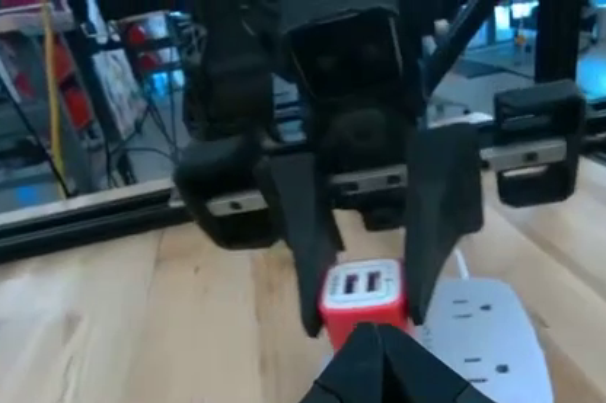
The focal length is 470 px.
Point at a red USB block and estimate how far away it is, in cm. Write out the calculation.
Location: (364, 284)
Edges: (320, 312), (403, 289)
Apparent size = √((403 − 320)² + (312 − 289)²) = 86 px
Physical size ≈ 3.1 cm
Depth = focal length × physical size / apparent size = 470 × 3.1 / 86 = 16.9 cm
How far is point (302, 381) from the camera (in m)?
0.276
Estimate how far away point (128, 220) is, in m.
0.499
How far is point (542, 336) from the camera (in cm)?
27.8
